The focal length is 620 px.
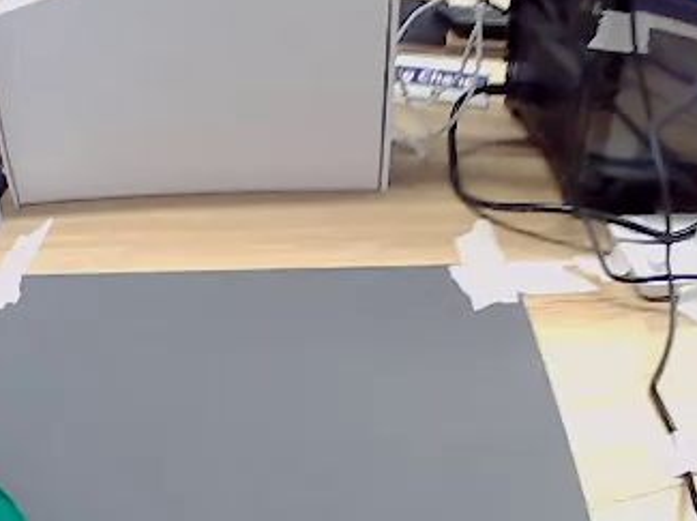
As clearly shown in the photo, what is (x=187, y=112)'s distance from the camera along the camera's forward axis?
42.8 centimetres

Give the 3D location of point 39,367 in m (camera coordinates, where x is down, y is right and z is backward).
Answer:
(0.067, -0.197, -0.325)

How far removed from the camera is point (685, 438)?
0.276 m

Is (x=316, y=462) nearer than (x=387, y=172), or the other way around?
(x=316, y=462)

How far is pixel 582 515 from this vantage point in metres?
0.247

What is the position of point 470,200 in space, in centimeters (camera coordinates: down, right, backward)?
(-4.6, 9.3, -46.3)

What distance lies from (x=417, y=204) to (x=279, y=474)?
252 mm

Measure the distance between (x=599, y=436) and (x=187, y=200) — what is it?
350 mm

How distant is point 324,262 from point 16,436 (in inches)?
9.60

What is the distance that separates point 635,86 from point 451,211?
176 millimetres

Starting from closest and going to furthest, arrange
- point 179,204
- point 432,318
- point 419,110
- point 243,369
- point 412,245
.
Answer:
1. point 243,369
2. point 432,318
3. point 412,245
4. point 179,204
5. point 419,110

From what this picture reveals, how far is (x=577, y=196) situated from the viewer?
44.8cm

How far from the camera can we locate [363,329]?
14.03 inches

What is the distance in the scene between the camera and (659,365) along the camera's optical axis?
320 mm

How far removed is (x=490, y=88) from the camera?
1.943ft

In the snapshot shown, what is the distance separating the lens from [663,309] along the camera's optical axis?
36.2 cm

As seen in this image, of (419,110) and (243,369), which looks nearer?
(243,369)

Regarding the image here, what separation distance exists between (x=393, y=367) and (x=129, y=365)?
0.154 metres

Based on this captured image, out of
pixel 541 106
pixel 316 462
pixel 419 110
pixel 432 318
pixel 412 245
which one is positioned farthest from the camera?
pixel 419 110

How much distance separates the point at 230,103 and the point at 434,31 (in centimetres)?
48.3

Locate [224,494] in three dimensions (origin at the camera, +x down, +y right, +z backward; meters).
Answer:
(0.111, -0.061, -0.265)

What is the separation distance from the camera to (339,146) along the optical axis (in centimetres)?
45.2
